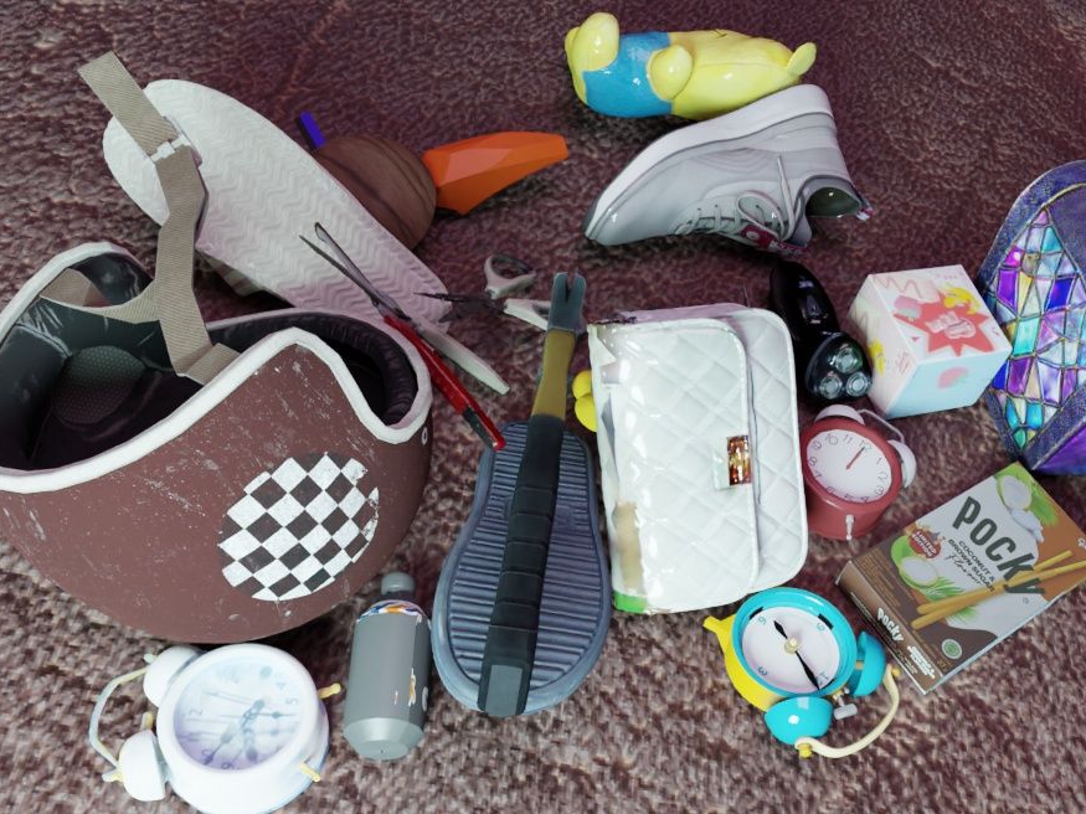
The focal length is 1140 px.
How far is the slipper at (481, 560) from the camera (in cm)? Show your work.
Edge pixels: (516, 420), (479, 710)
True span across the view ≈ 18.5 cm
Span in pixels = sqrt((516 - 479)^2 + (710 - 420)^2) = 292 px
Depth = focal length * true span / span in pixels = 1140 * 18.5 / 292 = 72.2 cm
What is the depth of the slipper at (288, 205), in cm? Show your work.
Edge pixels: (149, 82), (444, 328)
True span across the view ≈ 27.3 cm
Span in pixels = sqrt((444 - 149)^2 + (328 - 82)^2) = 384 px
Depth = focal length * true span / span in pixels = 1140 * 27.3 / 384 = 81.0 cm
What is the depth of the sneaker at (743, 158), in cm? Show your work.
Edge pixels: (586, 237), (839, 141)
True span across the view ≈ 22.8 cm
Span in pixels = sqrt((839 - 586)^2 + (237 - 141)^2) = 271 px
Depth = focal length * true span / span in pixels = 1140 * 22.8 / 271 = 95.9 cm
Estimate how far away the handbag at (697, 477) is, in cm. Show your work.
Edge pixels: (697, 306), (697, 611)
True span across the view ≈ 19.9 cm
Span in pixels = 611 - 306 = 305 px
Depth = focal length * true span / span in pixels = 1140 * 19.9 / 305 = 74.4 cm
